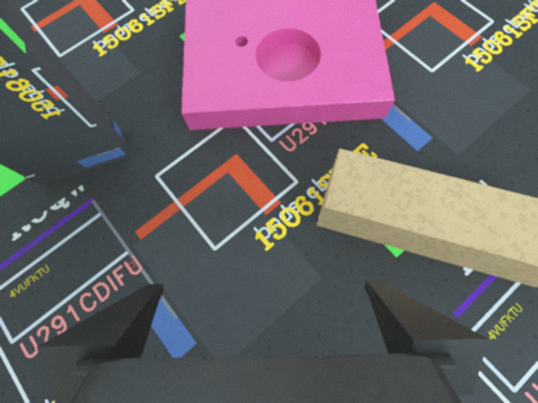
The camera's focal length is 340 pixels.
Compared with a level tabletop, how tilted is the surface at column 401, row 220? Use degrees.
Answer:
0
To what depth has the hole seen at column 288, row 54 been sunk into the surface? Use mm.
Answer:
15
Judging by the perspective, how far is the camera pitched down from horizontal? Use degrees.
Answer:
72
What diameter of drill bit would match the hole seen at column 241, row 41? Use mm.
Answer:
10
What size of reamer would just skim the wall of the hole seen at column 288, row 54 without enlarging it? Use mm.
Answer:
49
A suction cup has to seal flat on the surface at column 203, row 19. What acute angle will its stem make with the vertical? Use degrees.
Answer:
0
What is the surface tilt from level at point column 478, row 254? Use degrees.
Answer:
90
